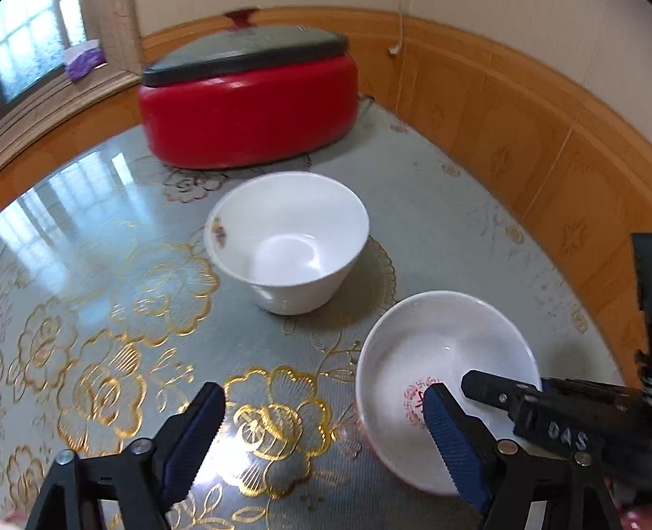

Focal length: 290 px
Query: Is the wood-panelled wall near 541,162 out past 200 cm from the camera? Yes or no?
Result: No
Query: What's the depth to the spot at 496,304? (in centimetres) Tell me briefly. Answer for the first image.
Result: The spot at 496,304 is at a depth of 23.2 cm.
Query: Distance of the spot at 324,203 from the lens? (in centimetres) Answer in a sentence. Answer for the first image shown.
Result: Judging by eye, the spot at 324,203 is 22.6 cm from the camera.
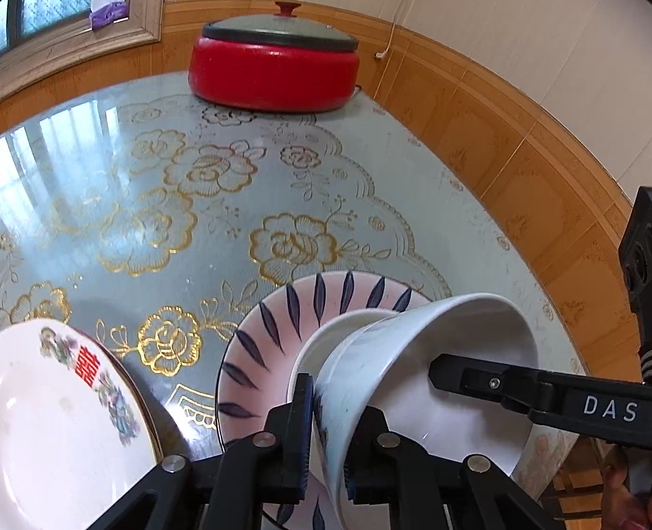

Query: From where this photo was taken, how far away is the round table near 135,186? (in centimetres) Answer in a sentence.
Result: From the viewpoint of this photo, the round table near 135,186 is 27.9 cm away.
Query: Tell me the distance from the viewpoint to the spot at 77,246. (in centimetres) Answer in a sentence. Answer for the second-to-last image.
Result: Seen from the camera, the spot at 77,246 lies at a depth of 26.5 cm.
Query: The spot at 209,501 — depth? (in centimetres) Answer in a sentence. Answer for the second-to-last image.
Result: Judging by eye, the spot at 209,501 is 13.2 cm from the camera.
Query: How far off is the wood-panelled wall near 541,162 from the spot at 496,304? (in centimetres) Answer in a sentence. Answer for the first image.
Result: The vector from the spot at 496,304 to the wood-panelled wall near 541,162 has a length of 85.5 cm.
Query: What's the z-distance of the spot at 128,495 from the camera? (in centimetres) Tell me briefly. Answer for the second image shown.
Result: The depth of the spot at 128,495 is 4.2 cm.
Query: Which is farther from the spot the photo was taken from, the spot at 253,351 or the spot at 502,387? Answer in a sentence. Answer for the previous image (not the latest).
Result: Ranking the spot at 253,351 and the spot at 502,387 by depth, the farther comes out as the spot at 253,351.
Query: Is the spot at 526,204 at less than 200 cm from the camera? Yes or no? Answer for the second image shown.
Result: Yes
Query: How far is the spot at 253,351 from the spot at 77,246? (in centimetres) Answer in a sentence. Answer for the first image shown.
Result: The straight-line distance between the spot at 253,351 and the spot at 77,246 is 27.6 cm.
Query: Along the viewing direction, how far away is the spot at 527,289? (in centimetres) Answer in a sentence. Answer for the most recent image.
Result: The camera sees the spot at 527,289 at a depth of 34.6 cm.
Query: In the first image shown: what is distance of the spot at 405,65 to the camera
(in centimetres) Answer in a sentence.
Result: The spot at 405,65 has a depth from the camera of 114.5 cm.
